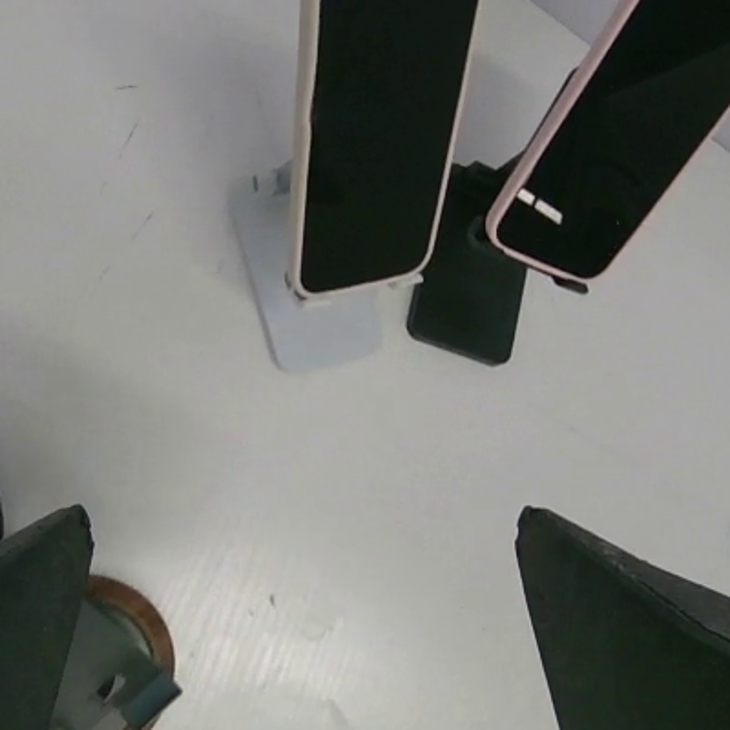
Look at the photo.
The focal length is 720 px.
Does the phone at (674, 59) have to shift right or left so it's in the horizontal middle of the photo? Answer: left
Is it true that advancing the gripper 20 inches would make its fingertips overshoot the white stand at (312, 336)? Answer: Yes
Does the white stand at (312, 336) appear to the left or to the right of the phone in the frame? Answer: left
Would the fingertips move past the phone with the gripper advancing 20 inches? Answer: Yes
